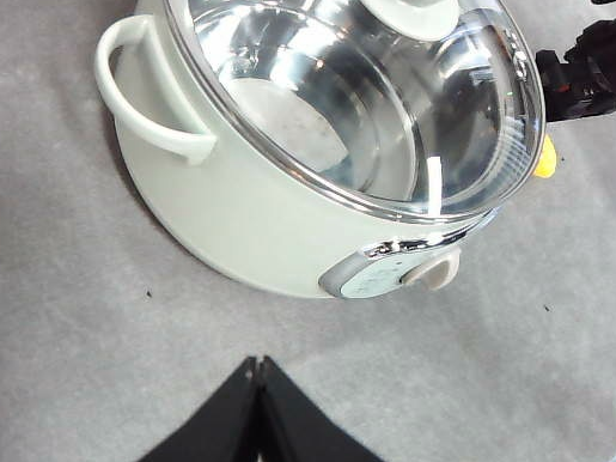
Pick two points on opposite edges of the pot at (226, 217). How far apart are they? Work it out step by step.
Real span ≈ 25.3 cm
Edges: (117, 138), (547, 138)
Span in the image = 547 − 117 = 430 px
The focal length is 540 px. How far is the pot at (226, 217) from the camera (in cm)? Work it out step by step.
Depth = focal length × real span ÷ span in the image = 540 × 25.3 ÷ 430 = 31.8 cm
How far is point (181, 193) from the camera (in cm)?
30.0
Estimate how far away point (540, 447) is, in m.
0.42
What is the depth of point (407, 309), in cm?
42.3
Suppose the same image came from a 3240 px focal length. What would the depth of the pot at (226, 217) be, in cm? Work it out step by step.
Depth = focal length × real span ÷ span in the image = 3240 × 25.3 ÷ 430 = 190.6 cm
